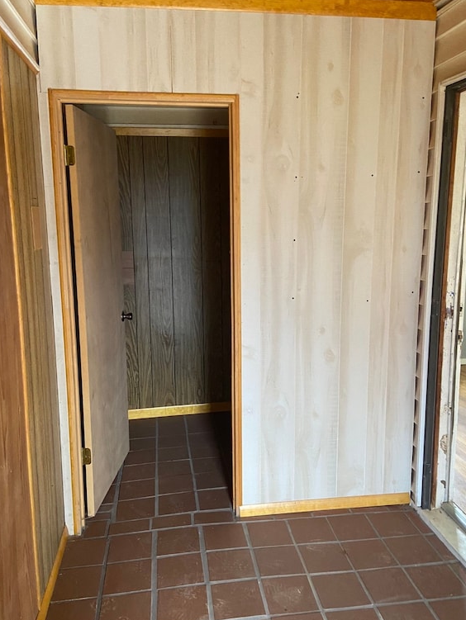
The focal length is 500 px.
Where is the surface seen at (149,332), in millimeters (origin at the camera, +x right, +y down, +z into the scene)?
(-611, 164, 3696)

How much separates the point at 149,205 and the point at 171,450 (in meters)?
1.68

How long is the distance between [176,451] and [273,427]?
983 mm

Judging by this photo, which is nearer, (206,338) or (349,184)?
(349,184)

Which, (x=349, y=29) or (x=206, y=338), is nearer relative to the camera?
(x=349, y=29)

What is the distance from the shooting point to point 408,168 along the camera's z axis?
91.9 inches

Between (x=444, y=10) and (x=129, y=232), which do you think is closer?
(x=444, y=10)

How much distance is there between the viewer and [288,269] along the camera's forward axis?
2.35 meters

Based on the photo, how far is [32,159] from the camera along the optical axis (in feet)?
6.48

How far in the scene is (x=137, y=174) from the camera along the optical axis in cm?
349

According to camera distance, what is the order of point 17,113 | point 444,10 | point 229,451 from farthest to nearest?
point 229,451 > point 444,10 > point 17,113

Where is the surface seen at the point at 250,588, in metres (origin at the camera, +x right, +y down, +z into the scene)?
(0.07, 1.13, 2.04)

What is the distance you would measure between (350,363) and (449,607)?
1.06 metres

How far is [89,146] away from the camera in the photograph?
2.43 m

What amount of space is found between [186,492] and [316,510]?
71cm

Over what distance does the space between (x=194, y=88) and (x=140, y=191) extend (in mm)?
1443

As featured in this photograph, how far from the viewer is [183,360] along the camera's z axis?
3763mm

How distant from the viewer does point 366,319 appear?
2433mm

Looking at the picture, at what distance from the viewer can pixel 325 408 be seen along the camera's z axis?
98.0 inches

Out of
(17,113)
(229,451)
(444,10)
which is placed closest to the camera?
(17,113)

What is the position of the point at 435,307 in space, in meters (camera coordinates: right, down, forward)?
(0.98, -0.01, 2.41)

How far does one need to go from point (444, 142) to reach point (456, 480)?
5.98 ft

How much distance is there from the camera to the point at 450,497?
2.58m
